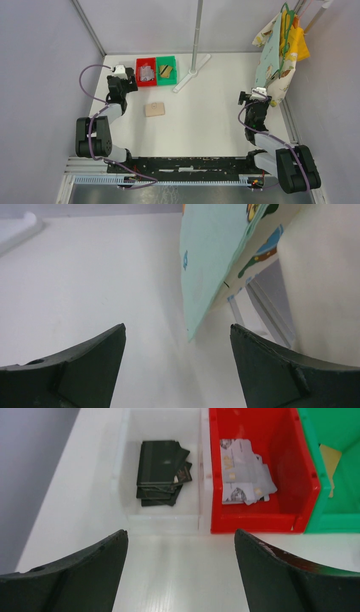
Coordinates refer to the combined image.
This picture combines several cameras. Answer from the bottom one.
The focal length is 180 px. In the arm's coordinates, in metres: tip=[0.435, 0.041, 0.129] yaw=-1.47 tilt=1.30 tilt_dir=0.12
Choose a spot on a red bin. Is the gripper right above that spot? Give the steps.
Red bin: at (276, 518)
Going straight down, the gripper lands at: (185, 557)
Error right in the picture ≈ 0.116 m
Error up in the picture ≈ 0.040 m
Picture right, in the arm's axes = (cos(yaw), sin(yaw)) = (cos(-1.47), sin(-1.47)) = (0.101, -0.995)
Picture up, in the arm's axes = (-sin(yaw), cos(yaw)) = (0.995, 0.101)
Move = error right × picture right + error up × picture up = 0.116 × (0.101, -0.995) + 0.040 × (0.995, 0.101) = (0.052, -0.111) m
New position = tip + move = (0.435, 0.041) + (0.052, -0.111) = (0.487, -0.070) m
Distance to move = √(0.052² + (-0.111)²) = 0.123 m
Lined up (within 0.02 m)? 0.123 ≥ 0.02, so no
